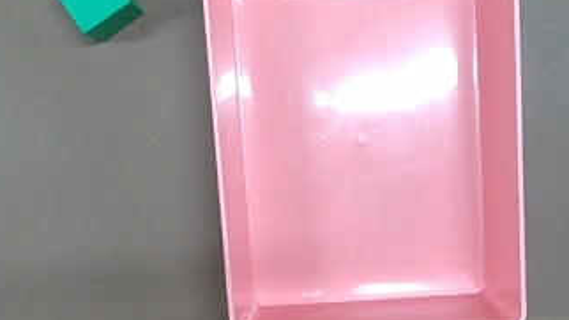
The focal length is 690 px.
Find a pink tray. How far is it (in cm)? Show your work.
Pixel: (363, 46)
Edges: (216, 145), (521, 122)
Size in the image = sqrt((521 - 216)**2 + (145 - 122)**2) = 306 px
Actual size ~ 24.7 cm
Distance = focal length * actual size / size in the image = 690 * 24.7 / 306 = 55.7 cm
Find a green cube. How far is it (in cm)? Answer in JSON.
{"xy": [99, 2], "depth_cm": 56.8}
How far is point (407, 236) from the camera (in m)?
0.641
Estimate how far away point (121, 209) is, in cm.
64.1
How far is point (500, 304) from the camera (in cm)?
59.6
